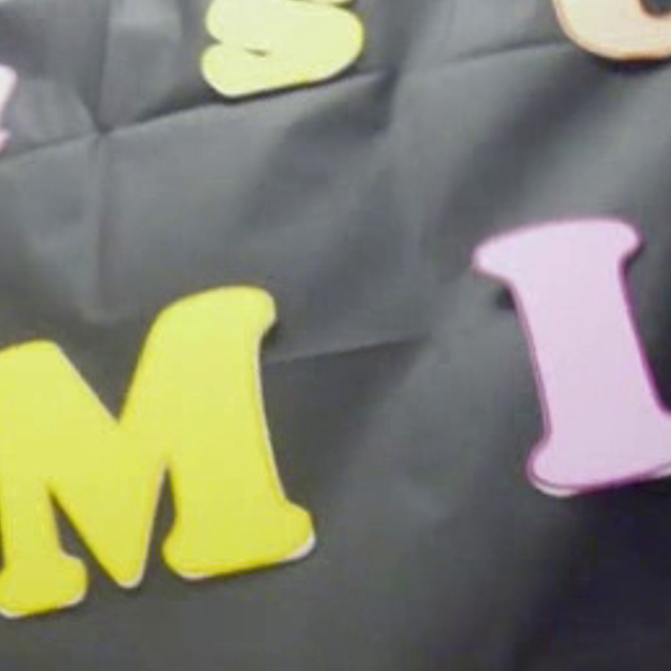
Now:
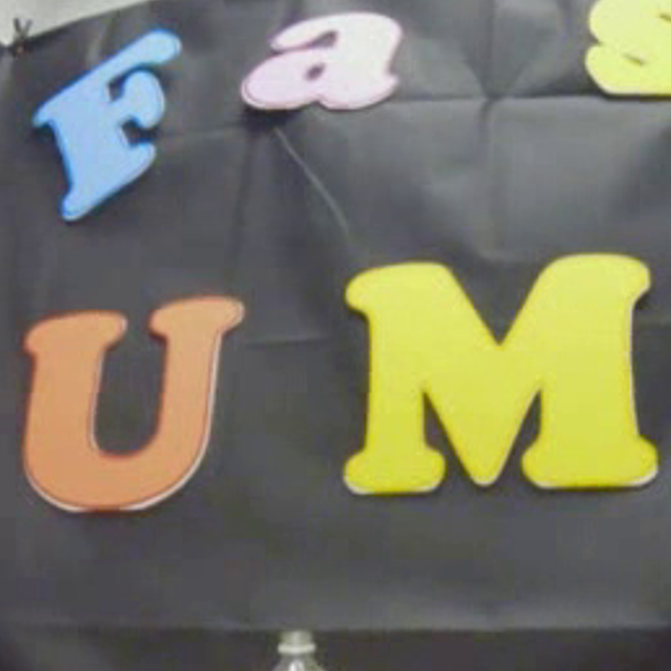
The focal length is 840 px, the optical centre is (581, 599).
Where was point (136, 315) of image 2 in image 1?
out of view
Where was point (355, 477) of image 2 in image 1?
[2, 599]
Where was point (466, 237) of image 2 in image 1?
[73, 301]
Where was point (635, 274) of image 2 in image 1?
[258, 305]
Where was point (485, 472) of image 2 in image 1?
[128, 572]
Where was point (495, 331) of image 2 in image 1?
[111, 405]
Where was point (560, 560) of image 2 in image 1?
[228, 659]
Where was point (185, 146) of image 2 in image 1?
out of view
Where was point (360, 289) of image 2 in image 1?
out of view
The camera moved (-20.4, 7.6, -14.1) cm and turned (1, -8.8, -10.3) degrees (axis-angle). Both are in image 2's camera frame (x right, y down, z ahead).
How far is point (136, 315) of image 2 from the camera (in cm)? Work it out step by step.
Match in image 1: out of view, so can't triangulate
Depth by eye ≈ 89.0 cm
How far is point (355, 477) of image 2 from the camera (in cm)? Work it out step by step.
Match in image 1: (2, 599)
Lens distortion: too large to triangulate
Depth by eye ≈ 90.2 cm
